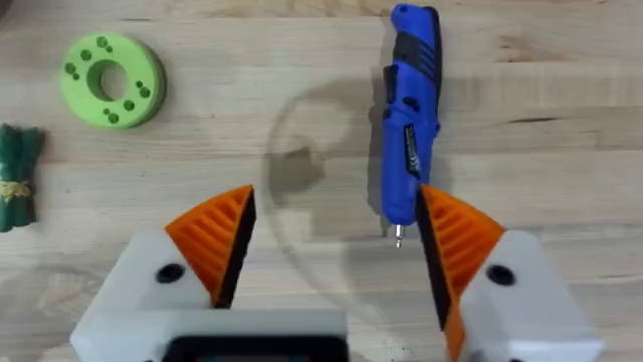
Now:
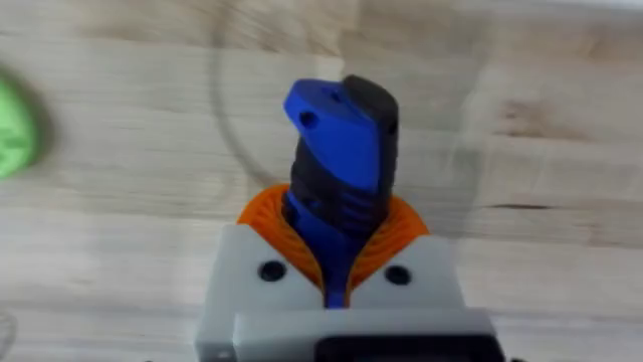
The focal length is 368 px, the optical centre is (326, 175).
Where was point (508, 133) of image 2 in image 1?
[507, 60]
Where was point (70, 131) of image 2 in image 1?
[184, 90]
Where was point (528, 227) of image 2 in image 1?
[543, 139]
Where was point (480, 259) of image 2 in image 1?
[511, 174]
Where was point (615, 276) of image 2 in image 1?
[627, 178]
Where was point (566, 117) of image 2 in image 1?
[546, 43]
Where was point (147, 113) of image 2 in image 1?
[242, 70]
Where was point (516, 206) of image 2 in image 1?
[528, 121]
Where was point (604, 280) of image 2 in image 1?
[619, 183]
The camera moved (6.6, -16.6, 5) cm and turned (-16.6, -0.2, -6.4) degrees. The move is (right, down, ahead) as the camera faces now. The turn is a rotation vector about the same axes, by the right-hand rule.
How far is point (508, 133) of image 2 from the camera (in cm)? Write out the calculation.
Same point in image 1: (507, 60)
Lens distortion: small
Without the rotation = (507, 60) rotated by (16.6, 0.2, 6.4) degrees = (554, -47)
Parallax in y = -47 - 133 = -180 px
Pixels from centre = -47 - 175 = -222 px
Depth = (focal length * move down - pixels from centre * move ahead) / parallax = (368 * (-16.6) - (-222) * 5) / (-180) = (-6108.8 - (-1110)) / (-180) = -4998.8 / (-180) = 27.8 cm
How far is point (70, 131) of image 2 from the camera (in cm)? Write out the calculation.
Same point in image 1: (184, 90)
Lens distortion: small
Without the rotation = (184, 90) rotated by (16.6, 0.2, 6.4) degrees = (186, -52)
Parallax in y = -52 - 131 = -183 px
Pixels from centre = -52 - 175 = -227 px
Depth = (focal length * move down - pixels from centre * move ahead) / parallax = (368 * (-16.6) - (-227) * 5) / (-183) = (-6108.8 - (-1135)) / (-183) = -4973.8 / (-183) = 27.2 cm
